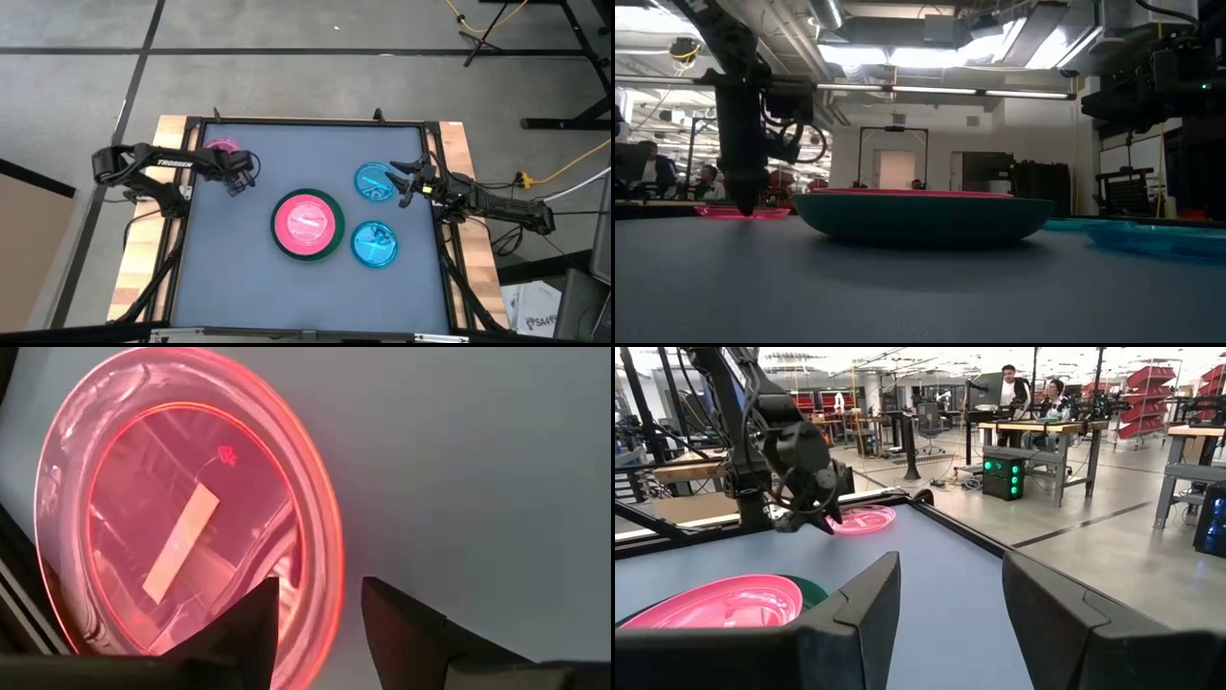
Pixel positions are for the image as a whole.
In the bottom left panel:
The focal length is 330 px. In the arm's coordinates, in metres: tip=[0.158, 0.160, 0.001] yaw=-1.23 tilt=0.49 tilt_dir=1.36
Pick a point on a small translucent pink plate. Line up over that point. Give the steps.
Small translucent pink plate: pixel (129, 489)
Going straight down, the gripper lands at: (326, 585)
Error right in the picture ≈ -0.095 m
Error up in the picture ≈ 0.036 m
Picture right, in the arm's axes = (cos(yaw), sin(yaw)) = (cos(-1.23), sin(-1.23)) = (0.334, -0.942)
Picture up, in the arm's axes = (-sin(yaw), cos(yaw)) = (0.942, 0.334)
Move = error right × picture right + error up × picture up = -0.095 × (0.334, -0.942) + 0.036 × (0.942, 0.334) = (0.002, 0.102) m
Target = tip + move = (0.158, 0.160) + (0.002, 0.102) = (0.160, 0.262) m
Length of the move = √(0.002² + 0.102²) = 0.102 m
Already lined up (within 0.02 m)? 0.102 ≥ 0.02, so no
